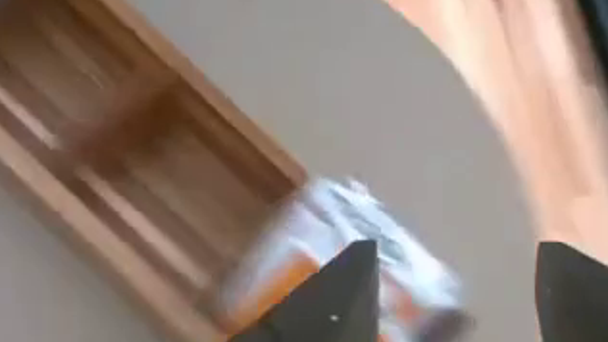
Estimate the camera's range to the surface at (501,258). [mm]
It's about 321 mm away.
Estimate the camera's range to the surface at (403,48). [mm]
It's about 361 mm away.
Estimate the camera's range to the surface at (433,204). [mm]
It's about 324 mm away.
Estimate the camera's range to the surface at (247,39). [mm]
It's about 338 mm away.
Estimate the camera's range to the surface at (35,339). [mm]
It's about 262 mm away.
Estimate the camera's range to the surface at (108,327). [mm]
It's about 268 mm away.
